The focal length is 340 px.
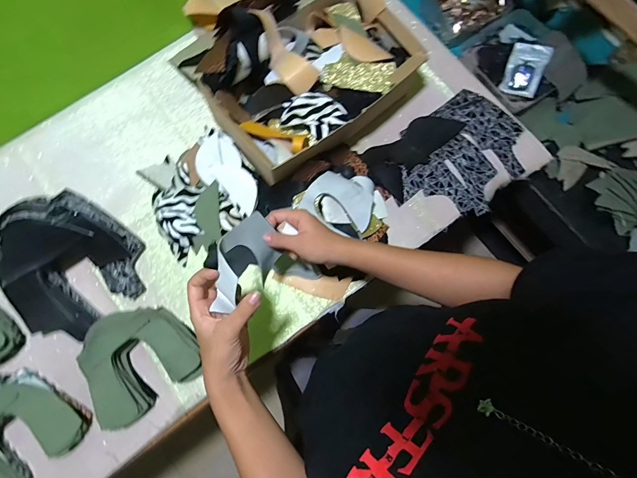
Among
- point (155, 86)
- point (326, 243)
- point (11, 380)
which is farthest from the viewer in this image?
point (155, 86)

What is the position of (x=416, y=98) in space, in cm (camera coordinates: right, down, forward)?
(18.2, -26.5, 65.7)

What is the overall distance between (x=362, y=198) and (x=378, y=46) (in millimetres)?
266

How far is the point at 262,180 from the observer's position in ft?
1.921

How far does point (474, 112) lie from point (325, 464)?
0.610 meters

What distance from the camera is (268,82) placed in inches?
21.96

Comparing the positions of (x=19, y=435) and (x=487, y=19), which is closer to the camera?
(x=19, y=435)

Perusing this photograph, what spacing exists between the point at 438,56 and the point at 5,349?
0.897 metres

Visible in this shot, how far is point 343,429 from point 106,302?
1.477ft

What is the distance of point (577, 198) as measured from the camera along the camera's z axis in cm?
75.6

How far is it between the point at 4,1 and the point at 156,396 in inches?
24.98

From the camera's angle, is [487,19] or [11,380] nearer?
[11,380]

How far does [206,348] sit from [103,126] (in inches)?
20.00

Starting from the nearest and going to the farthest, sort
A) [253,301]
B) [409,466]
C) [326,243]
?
[409,466] → [253,301] → [326,243]

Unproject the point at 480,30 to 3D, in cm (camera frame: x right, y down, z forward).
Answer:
(35.8, -46.8, 79.4)

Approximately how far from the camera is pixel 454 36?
2.629 feet

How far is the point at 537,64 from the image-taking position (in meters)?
0.732

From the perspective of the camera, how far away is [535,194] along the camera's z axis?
756 millimetres

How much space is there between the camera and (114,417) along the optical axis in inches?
19.19

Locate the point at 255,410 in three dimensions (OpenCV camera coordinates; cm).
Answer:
(-6.9, 18.4, 35.9)

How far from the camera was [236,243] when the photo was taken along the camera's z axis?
1.331ft

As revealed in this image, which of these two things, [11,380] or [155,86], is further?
[155,86]

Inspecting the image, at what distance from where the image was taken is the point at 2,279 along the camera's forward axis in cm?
47.3
